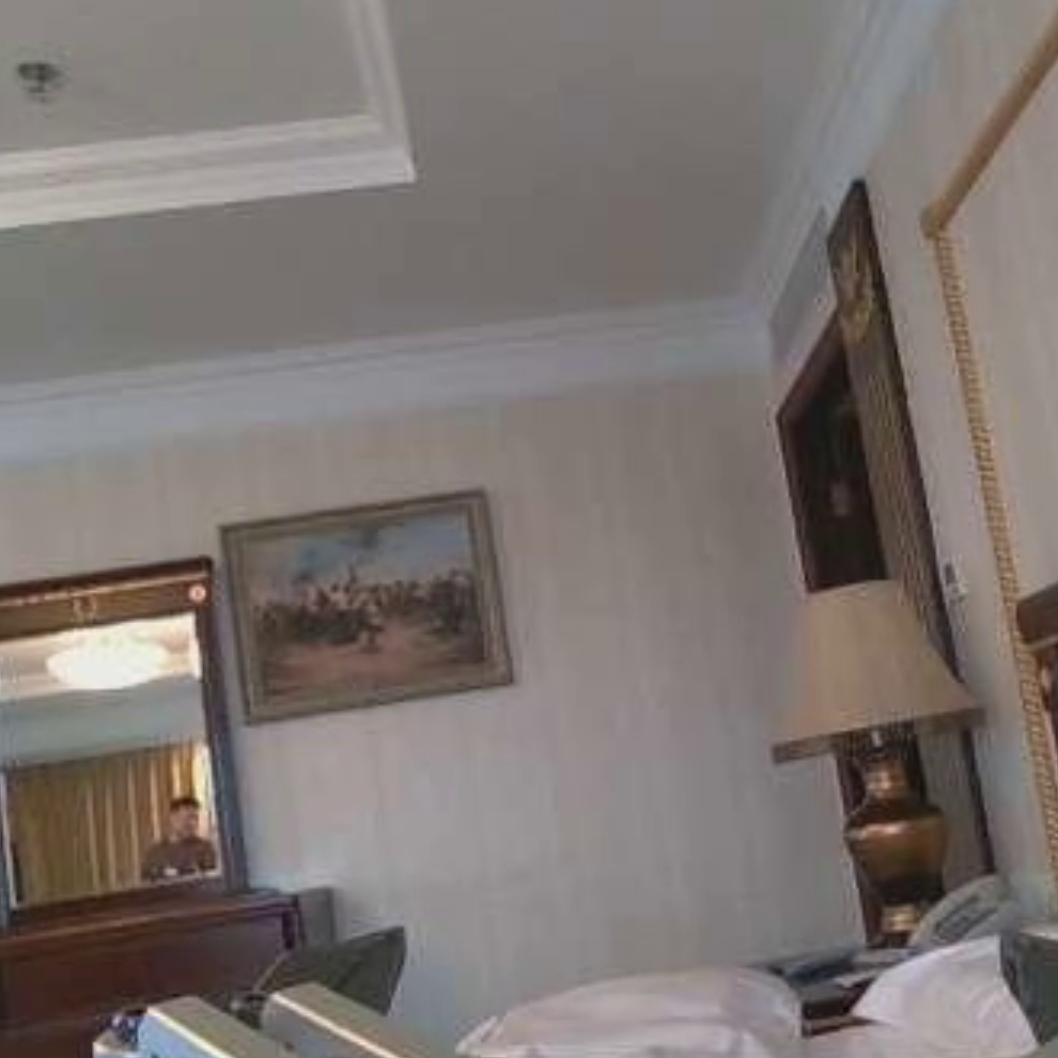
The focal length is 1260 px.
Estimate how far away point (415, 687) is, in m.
3.544
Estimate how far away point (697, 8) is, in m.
2.399
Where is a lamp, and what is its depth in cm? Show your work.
Location: (870, 681)
Edges: (804, 610), (944, 844)
Apparent span = √((944 − 804)² + (844 − 610)²) = 273 px
True span ≈ 52.0 cm
Distance from the camera = focal length × true span / apparent span = 1260 × 52.0 / 273 = 240.0 cm
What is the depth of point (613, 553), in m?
3.641
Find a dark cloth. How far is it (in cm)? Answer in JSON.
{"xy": [171, 857], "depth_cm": 342.0}
